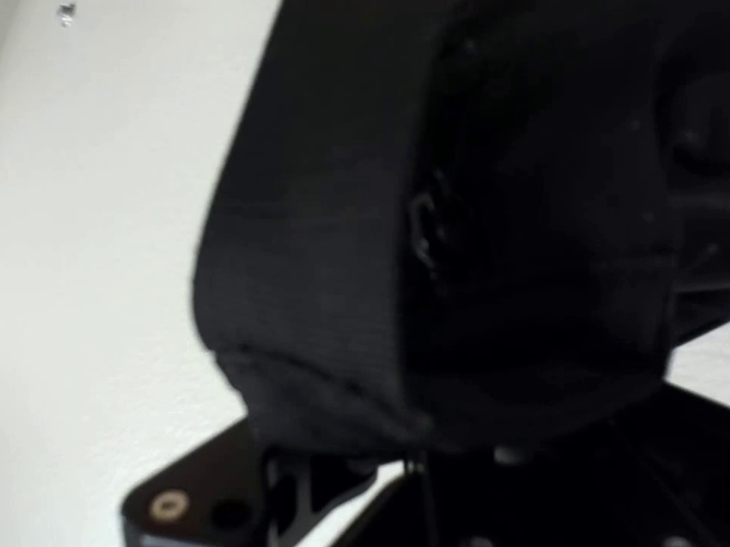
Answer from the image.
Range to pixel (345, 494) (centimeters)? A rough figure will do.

12

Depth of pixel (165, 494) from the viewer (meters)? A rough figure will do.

0.09

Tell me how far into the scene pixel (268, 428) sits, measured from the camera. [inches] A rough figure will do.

4

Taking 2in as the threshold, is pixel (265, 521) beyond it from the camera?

yep

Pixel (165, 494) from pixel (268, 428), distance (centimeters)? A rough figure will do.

2

